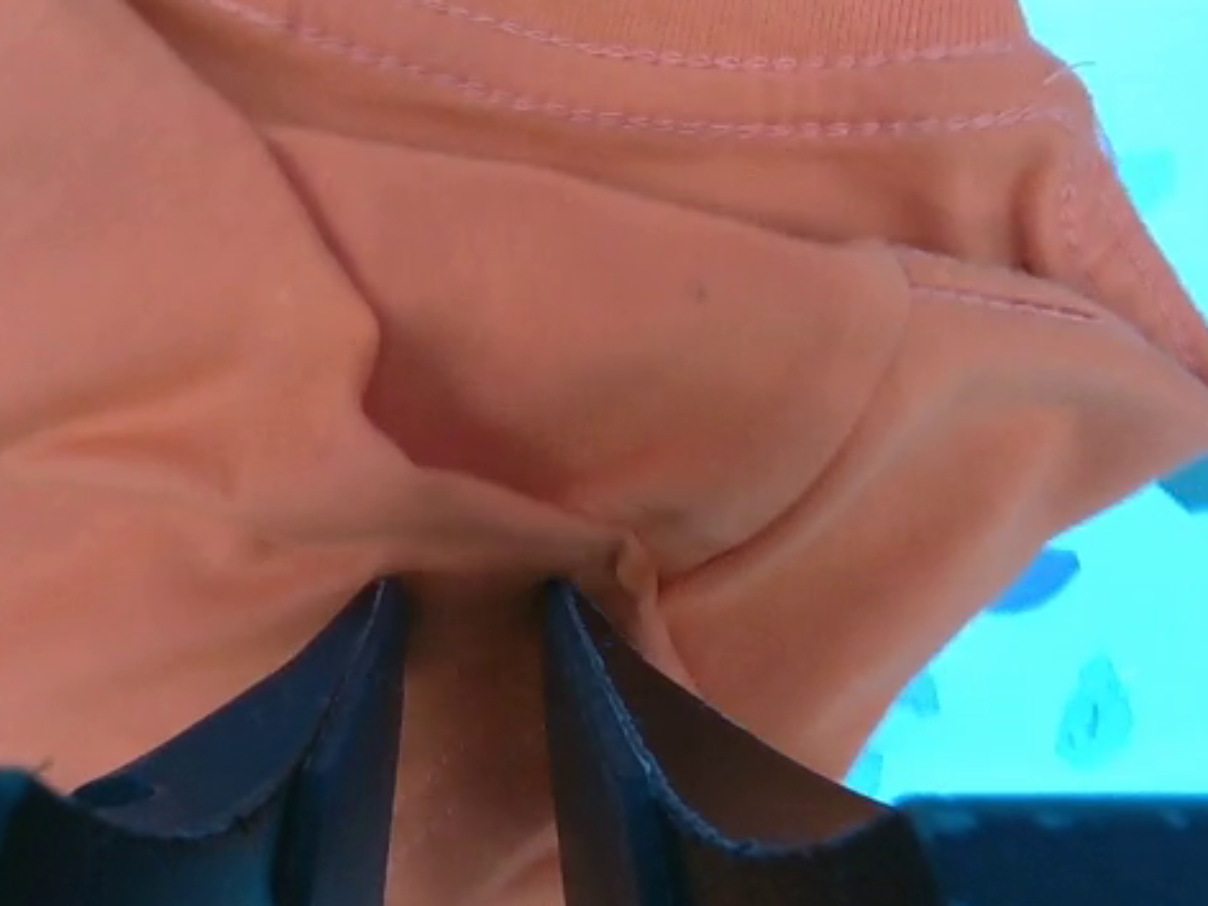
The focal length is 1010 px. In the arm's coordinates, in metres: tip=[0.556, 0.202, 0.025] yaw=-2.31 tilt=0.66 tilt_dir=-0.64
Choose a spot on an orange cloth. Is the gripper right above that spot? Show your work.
Orange cloth: pixel (165, 249)
Spot straight below the gripper: (469, 605)
Error right in the image ≈ -0.040 m
Error up in the image ≈ 0.051 m
Image right, in the arm's axes = (cos(yaw), sin(yaw)) = (cos(-2.31), sin(-2.31)) = (-0.674, -0.739)
Image up, in the arm's axes = (-sin(yaw), cos(yaw)) = (0.739, -0.674)
Move = error right × image right + error up × image up = -0.040 × (-0.674, -0.739) + 0.051 × (0.739, -0.674) = (0.065, -0.005) m
New position = tip + move = (0.556, 0.202) + (0.065, -0.005) = (0.621, 0.197) m
Distance to move = √(0.065² + (-0.005)²) = 0.065 m
Lined up (within 0.02 m)? 0.065 ≥ 0.02, so no
